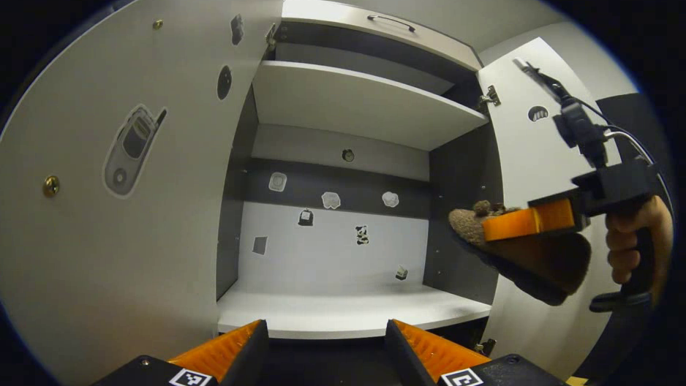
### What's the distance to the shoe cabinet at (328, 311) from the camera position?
Roughly 0.319m

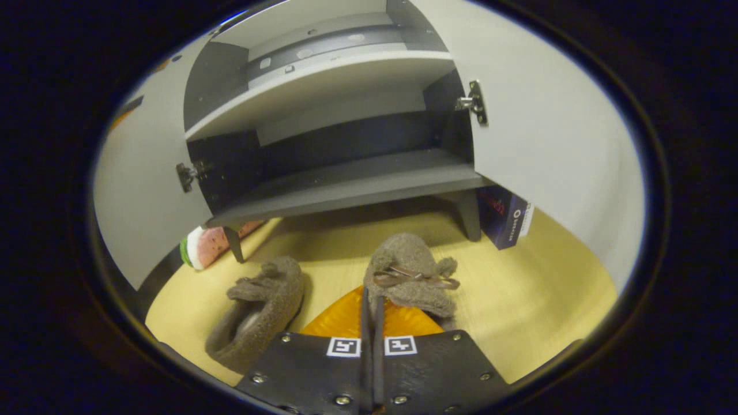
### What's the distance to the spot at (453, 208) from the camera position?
Roughly 0.376m

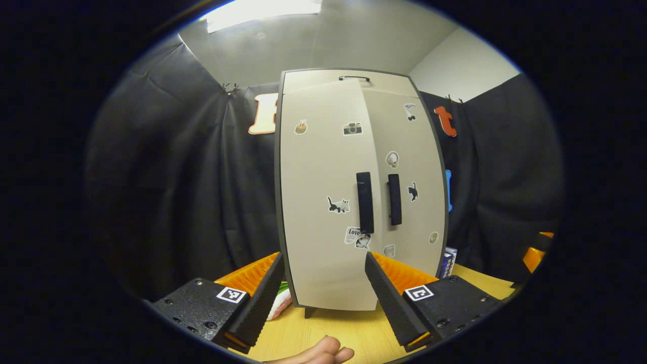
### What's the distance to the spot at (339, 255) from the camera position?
Roughly 0.337m

